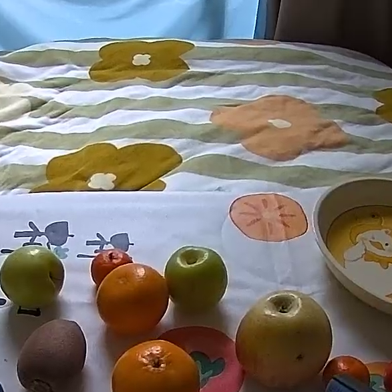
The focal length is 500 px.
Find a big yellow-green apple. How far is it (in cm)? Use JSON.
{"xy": [284, 340], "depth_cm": 33.6}
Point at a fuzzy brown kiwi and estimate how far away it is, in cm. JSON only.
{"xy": [51, 356], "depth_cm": 34.9}
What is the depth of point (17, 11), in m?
1.521
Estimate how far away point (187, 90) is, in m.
1.144
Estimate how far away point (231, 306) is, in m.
0.427
